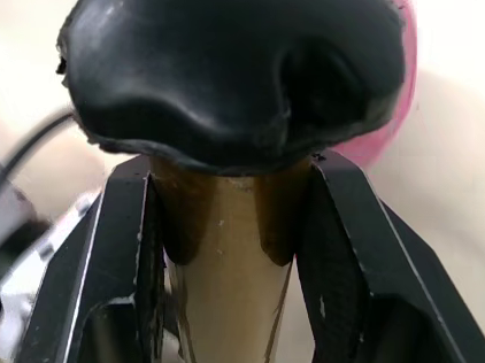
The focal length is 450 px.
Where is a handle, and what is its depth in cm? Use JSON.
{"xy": [230, 46], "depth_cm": 5.6}
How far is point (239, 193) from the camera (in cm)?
6.7
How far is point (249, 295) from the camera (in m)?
0.085
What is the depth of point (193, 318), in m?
0.095
